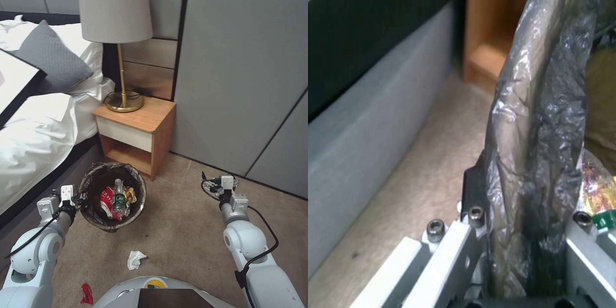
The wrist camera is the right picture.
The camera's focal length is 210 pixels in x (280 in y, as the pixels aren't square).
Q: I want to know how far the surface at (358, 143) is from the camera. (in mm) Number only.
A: 344
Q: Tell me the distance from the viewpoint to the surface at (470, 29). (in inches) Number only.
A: 21.2
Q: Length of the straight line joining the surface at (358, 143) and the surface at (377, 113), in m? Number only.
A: 0.048
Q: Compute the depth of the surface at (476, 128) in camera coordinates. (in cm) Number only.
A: 53.8
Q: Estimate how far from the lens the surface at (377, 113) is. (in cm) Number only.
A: 36.3
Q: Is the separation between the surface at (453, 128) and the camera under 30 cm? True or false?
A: False
